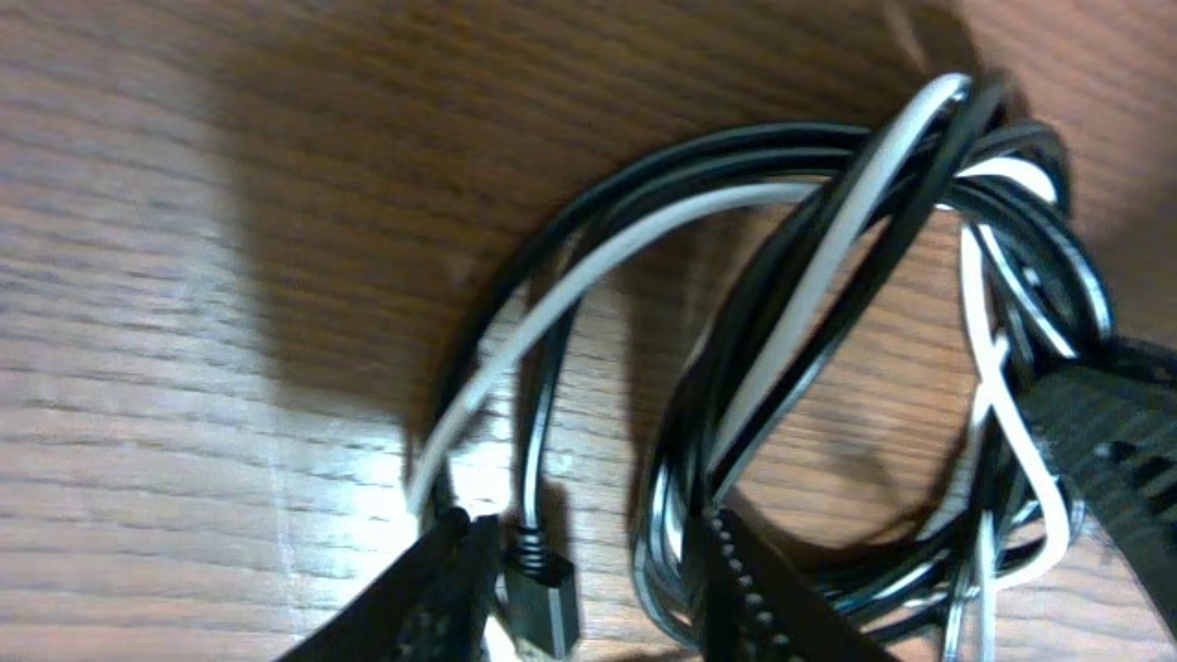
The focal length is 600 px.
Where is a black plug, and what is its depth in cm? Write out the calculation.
Pixel: (541, 572)
Endpoints: (507, 594), (577, 591)
Span in the image = √((577 − 507)² + (594 − 591)²) = 70 px
Physical span ≈ 1.3 cm
Depth = focal length × physical span / span in the image = 600 × 1.3 / 70 = 11.1 cm
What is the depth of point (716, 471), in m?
0.09
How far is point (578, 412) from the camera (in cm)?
11.0
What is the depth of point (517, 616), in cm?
11.5
